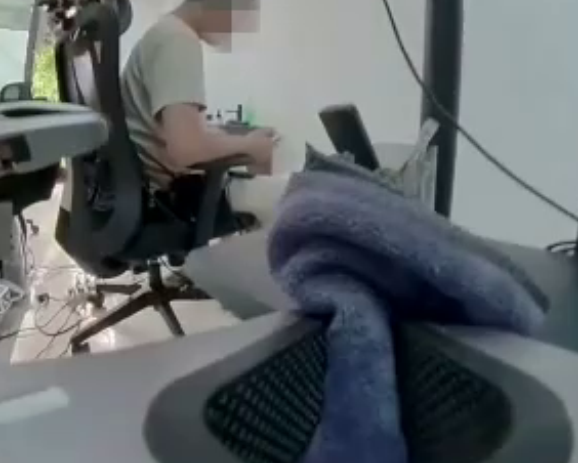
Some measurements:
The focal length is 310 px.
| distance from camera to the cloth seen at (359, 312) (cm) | 9.7 |
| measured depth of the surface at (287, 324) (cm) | 9.7 |
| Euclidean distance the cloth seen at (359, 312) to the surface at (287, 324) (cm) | 2.2 |
